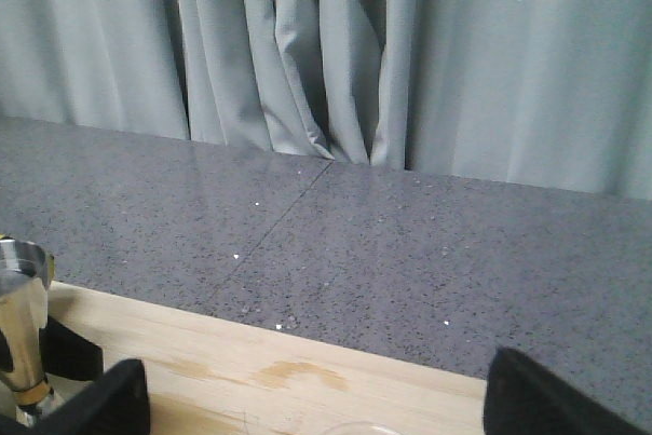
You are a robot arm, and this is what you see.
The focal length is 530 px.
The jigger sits 16.1 cm from the gripper's fingertips.
